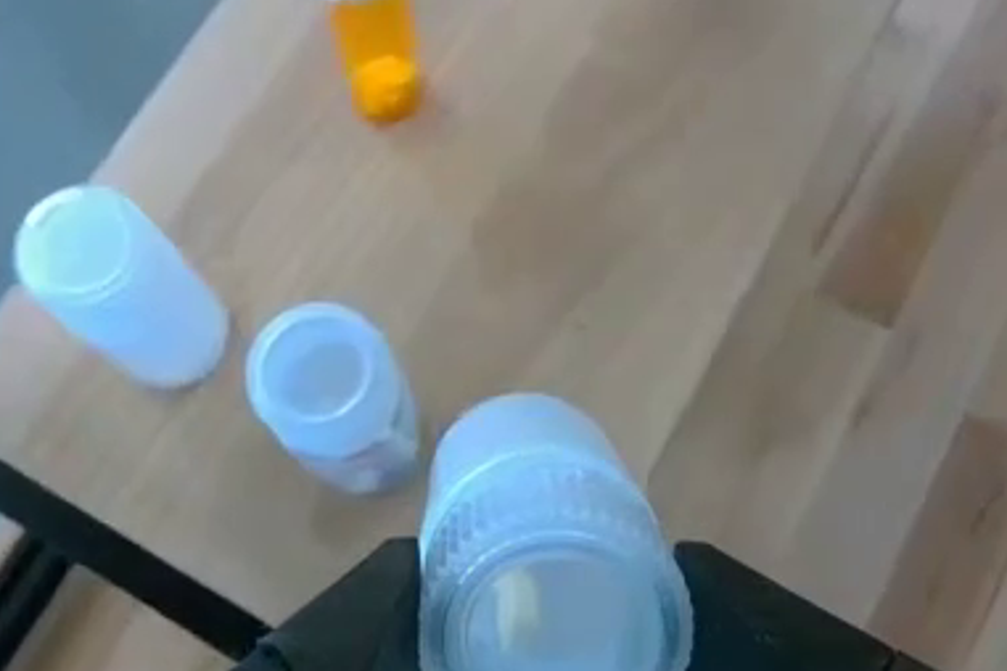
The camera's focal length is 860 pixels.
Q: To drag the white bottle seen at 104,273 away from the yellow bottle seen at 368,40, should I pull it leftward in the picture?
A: Yes.
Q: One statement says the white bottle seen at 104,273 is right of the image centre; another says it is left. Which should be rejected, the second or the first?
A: The first.
